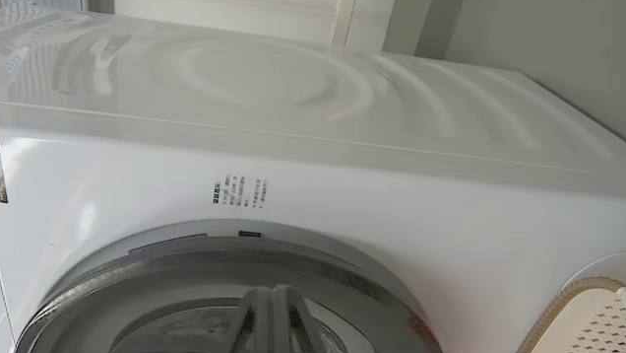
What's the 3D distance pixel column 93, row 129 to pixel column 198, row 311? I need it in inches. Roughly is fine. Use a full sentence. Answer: The distance from pixel column 93, row 129 to pixel column 198, row 311 is 8 in.
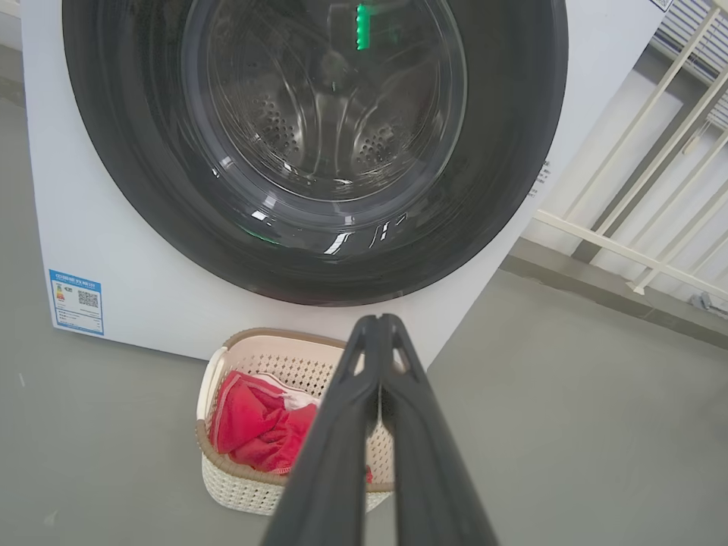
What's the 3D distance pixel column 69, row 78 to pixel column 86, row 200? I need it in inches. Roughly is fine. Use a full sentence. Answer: The distance from pixel column 69, row 78 to pixel column 86, row 200 is 5 in.
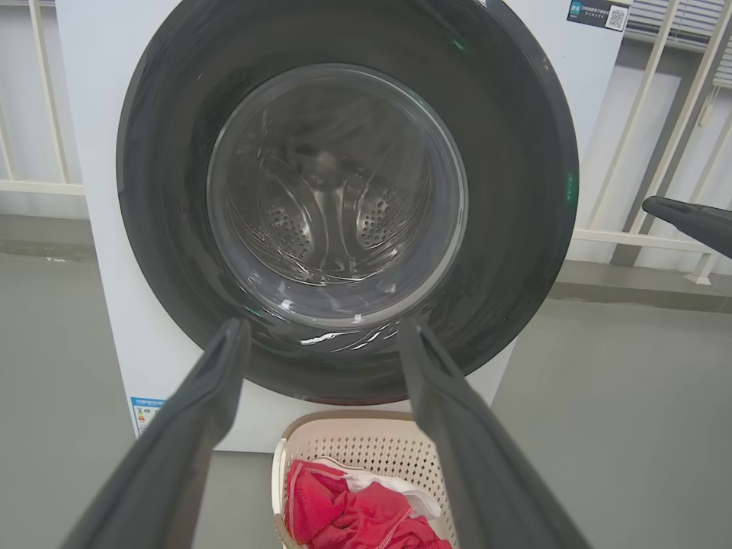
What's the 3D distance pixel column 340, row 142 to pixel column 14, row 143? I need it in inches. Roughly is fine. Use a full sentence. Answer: The distance from pixel column 340, row 142 to pixel column 14, row 143 is 56 in.
